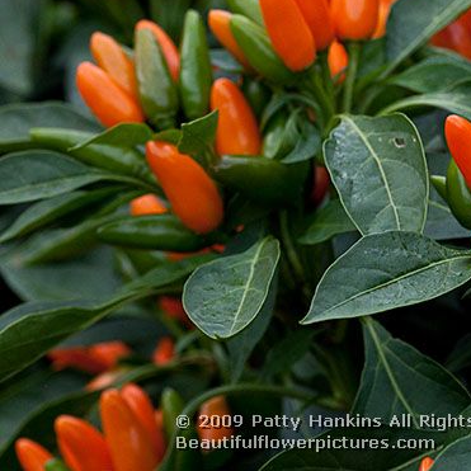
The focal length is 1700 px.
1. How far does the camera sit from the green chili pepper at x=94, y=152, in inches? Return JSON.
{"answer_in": 25.6}
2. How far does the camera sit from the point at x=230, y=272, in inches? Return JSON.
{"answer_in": 23.8}
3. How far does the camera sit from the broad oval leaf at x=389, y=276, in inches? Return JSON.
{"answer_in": 22.4}
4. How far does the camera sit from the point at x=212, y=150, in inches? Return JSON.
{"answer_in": 25.3}
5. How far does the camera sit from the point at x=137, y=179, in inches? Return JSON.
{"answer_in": 26.1}
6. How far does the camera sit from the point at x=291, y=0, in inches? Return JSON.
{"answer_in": 24.9}
